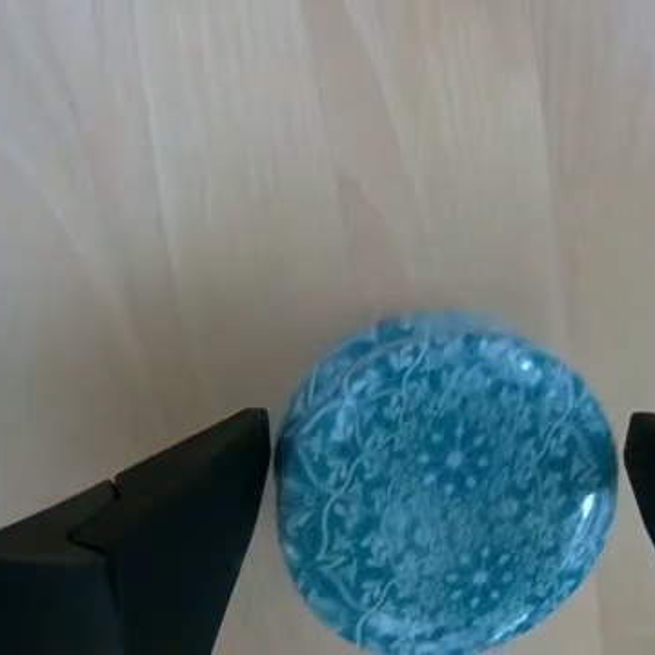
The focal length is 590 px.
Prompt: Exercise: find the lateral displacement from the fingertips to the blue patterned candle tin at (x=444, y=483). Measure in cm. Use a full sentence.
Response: Compared with the fingertips, the blue patterned candle tin sits off to the side by 0.1 centimeters left.

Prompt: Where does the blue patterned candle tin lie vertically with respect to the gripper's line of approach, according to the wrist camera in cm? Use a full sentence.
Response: The vertical component of the blue patterned candle tin's offset from the gripper axis, in the wrist image, is 0.3 centimeters down.

